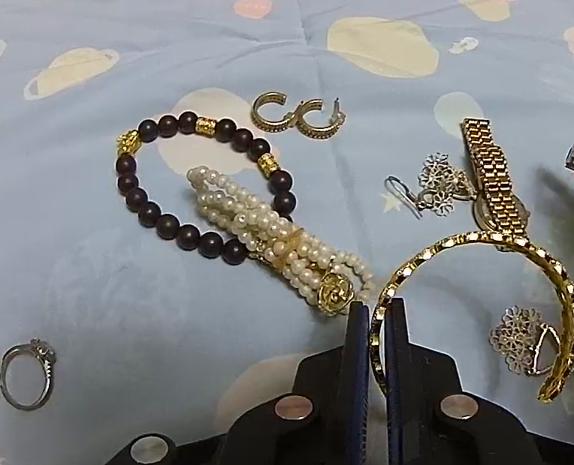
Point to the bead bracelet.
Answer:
[199, 178]

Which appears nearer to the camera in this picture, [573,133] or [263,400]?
[263,400]

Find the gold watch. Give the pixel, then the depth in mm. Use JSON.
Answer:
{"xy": [492, 171], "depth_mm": 170}

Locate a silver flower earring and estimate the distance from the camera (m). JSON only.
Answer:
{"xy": [518, 336], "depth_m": 0.144}

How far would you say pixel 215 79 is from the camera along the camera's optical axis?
18.7 centimetres

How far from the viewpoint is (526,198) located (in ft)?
0.56

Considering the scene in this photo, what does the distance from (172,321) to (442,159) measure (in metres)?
0.12

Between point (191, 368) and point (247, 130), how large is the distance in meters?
0.09

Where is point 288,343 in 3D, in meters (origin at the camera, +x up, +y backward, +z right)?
(-0.034, -0.141, 0.000)

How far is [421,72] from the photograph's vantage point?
0.20 metres

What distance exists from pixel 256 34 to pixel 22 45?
0.394ft

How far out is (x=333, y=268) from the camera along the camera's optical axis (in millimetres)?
144

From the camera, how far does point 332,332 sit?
143 mm

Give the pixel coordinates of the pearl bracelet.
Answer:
(267,235)

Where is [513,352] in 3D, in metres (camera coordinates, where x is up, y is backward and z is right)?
(-0.043, -0.142, 0.075)

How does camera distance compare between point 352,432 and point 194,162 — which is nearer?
point 352,432

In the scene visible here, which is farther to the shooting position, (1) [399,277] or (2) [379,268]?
(2) [379,268]

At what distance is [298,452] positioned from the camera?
0.242ft

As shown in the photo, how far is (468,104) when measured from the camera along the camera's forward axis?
19.3 cm

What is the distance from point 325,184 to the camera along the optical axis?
168 mm

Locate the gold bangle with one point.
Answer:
(560, 283)

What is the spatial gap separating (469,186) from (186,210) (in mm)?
107
